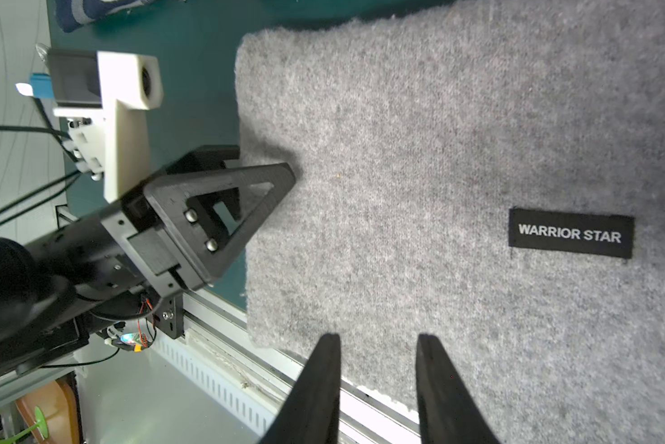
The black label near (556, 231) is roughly 2 cm across.
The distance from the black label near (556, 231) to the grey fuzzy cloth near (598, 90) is 7 cm.
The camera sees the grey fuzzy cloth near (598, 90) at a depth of 15 cm.
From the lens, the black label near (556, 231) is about 16 cm away.
